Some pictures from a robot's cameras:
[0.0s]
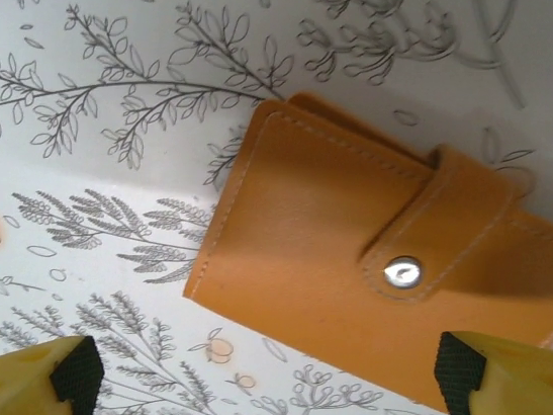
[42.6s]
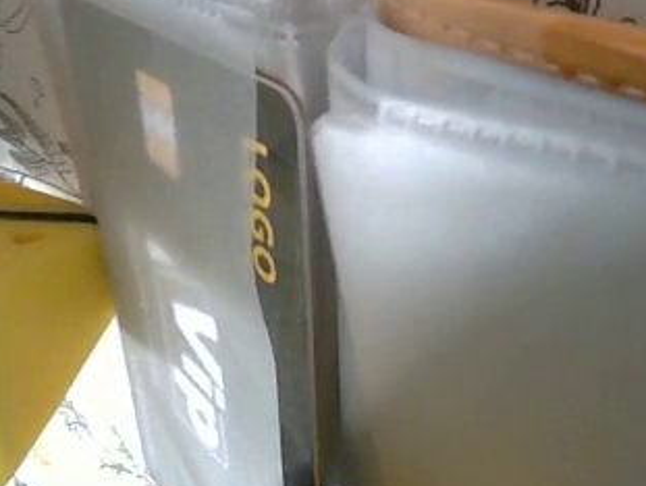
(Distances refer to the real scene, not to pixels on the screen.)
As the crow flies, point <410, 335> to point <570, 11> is 3 centimetres.
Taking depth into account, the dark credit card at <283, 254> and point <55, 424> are 17 centimetres apart.
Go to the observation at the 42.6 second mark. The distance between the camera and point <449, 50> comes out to 7 centimetres.
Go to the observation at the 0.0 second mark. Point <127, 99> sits 11 centimetres from the camera.
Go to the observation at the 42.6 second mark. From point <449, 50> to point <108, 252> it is 7 centimetres.
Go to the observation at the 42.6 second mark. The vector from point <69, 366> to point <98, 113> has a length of 4 centimetres.
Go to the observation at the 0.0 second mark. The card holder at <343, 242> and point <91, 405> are 7 centimetres apart.
